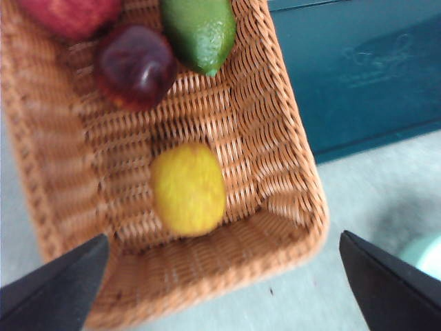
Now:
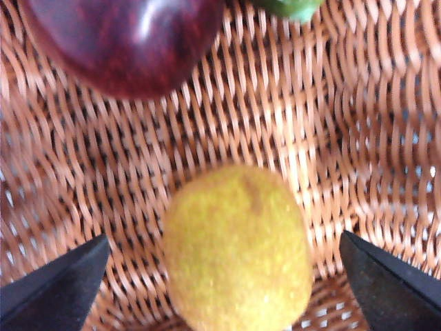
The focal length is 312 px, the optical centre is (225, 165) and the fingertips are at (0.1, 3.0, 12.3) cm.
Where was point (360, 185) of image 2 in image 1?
[255, 161]
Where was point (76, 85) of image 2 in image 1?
[101, 110]
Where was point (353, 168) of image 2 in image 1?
[250, 152]
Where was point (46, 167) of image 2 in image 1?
[82, 153]
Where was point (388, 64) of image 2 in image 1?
[258, 94]
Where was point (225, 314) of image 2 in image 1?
[183, 208]
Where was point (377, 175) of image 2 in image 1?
[261, 152]
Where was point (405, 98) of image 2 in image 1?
[267, 109]
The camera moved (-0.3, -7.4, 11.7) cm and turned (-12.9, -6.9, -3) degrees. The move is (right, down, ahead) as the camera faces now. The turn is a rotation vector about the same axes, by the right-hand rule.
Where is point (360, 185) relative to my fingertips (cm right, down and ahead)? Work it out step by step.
Same point in image 1: (255, 161)
Lens distortion: small
Without the rotation = (255, 161) rotated by (12.9, 6.9, 3) degrees = (297, 91)
Parallax in y = 91 - 185 = -94 px
Pixels from centre = 91 - 165 = -74 px
Depth = (focal length * move down - pixels from centre * move ahead) / parallax = (312 * (-7.4) - (-74) * 11.7) / (-94) = (-2308.8 - (-865.8)) / (-94) = -1443 / (-94) = 15.4 cm
Right of the camera = (x - centre x) * depth / focal length = (360 - 225) * 15.4 / 312 = 6.7 cm
Down from the camera = (y - centre y) * depth / focal length = (185 - 165) * 15.4 / 312 = 1.0 cm
From the fingertips = (right, down, depth) - fingertips = (6.7, 1.0, 15.4) - (0.1, 3.0, 12.3) = (6.6, -2.0, 3.1) cm
Between the fingers? no
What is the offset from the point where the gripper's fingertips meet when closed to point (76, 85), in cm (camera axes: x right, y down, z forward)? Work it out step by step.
Same point in image 1: (101, 110)
Lens distortion: small
Without the rotation = (101, 110) rotated by (12.9, 6.9, 3) degrees = (141, 31)
Parallax in x = 141 - 76 = 65 px
Pixels from centre = 141 - 225 = -84 px
Depth = (focal length * move right - pixels from centre * move ahead) / parallax = (312 * (-0.3) - (-84) * 11.7) / 65 = (-93.6 - (-982.8)) / 65 = 889.2 / 65 = 13.7 cm
Right of the camera = (x - centre x) * depth / focal length = (76 - 225) * 13.7 / 312 = -6.5 cm
Down from the camera = (y - centre y) * depth / focal length = (85 - 165) * 13.7 / 312 = -3.5 cm
From the fingertips = (right, down, depth) - fingertips = (-6.5, -3.5, 13.7) - (0.1, 3.0, 12.3) = (-6.6, -6.5, 1.4) cm
Between the fingers? no
